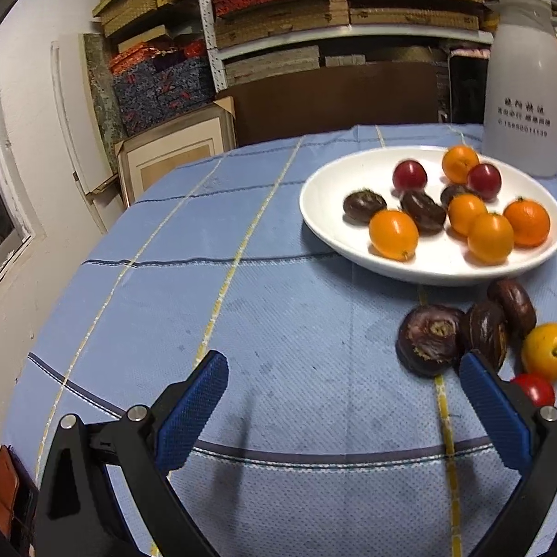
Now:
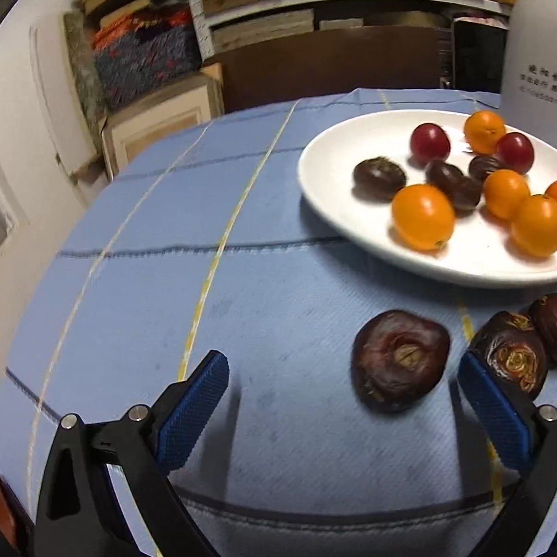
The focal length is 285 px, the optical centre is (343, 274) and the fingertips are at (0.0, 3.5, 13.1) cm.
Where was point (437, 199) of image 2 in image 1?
[404, 221]
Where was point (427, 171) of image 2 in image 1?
[401, 200]
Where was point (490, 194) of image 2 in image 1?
[453, 216]
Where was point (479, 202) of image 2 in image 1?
[444, 222]
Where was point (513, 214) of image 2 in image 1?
[469, 229]
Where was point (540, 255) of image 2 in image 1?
[491, 261]
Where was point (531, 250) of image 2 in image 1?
[484, 258]
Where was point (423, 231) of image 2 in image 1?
[393, 245]
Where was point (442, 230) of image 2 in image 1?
[407, 243]
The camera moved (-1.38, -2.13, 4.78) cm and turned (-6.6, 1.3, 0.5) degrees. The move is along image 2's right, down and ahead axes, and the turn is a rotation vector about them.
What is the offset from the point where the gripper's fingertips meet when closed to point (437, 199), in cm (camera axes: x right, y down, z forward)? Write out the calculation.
Same point in image 1: (404, 221)
Lens distortion: too large to triangulate
Estimated depth ≈ 15.1 cm
Right of the camera ≈ 5.4 cm
Down from the camera ≈ -4.2 cm
From the fingertips = (right, down, depth) - fingertips = (5.4, -4.2, 15.1) - (0.0, 3.5, 13.1) = (5.4, -7.7, 2.0) cm
Between the fingers? no
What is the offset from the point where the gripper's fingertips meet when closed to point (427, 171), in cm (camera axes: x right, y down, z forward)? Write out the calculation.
Same point in image 1: (401, 200)
Lens distortion: too large to triangulate
Estimated depth ≈ 17.5 cm
Right of the camera ≈ 5.6 cm
Down from the camera ≈ -6.8 cm
From the fingertips = (right, down, depth) - fingertips = (5.6, -6.8, 17.5) - (0.0, 3.5, 13.1) = (5.6, -10.3, 4.4) cm
Between the fingers? no
